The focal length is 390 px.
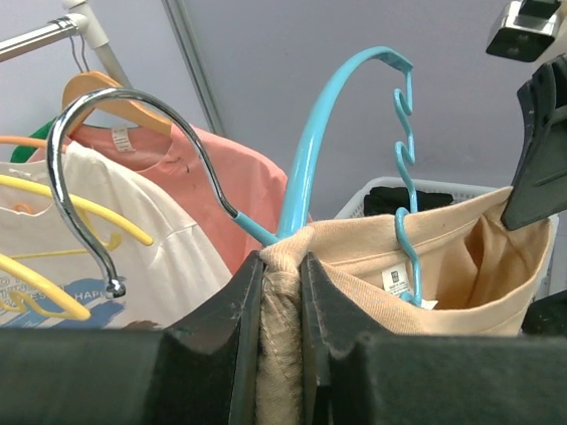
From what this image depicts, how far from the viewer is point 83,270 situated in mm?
497

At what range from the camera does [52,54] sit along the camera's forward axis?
668 millimetres

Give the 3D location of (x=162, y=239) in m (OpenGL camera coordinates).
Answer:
(-0.130, -0.029, -0.420)

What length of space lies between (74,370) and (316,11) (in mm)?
783

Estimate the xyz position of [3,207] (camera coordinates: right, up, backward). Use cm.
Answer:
(-33.1, 0.6, -46.0)

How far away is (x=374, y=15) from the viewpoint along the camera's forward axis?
26.16 inches

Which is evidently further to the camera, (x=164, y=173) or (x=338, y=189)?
(x=338, y=189)

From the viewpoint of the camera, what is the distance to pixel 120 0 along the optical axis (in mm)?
766

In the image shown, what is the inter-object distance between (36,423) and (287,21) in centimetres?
81.8

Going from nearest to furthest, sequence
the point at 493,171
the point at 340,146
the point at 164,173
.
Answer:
the point at 164,173
the point at 493,171
the point at 340,146

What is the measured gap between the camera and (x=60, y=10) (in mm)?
683

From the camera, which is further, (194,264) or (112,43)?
(112,43)

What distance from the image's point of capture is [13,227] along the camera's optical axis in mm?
454

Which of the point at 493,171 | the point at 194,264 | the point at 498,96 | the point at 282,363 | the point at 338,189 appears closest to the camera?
the point at 282,363

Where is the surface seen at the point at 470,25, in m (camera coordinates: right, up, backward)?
(0.294, 0.293, -0.601)

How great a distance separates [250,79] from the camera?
873 mm

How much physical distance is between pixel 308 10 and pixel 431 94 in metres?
0.28

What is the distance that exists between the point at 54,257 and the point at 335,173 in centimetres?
60.6

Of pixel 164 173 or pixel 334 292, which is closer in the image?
pixel 334 292

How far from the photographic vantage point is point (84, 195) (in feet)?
1.36

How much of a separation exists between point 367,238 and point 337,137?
2.252 ft

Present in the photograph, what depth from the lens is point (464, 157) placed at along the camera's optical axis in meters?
0.73

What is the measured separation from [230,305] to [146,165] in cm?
48.5
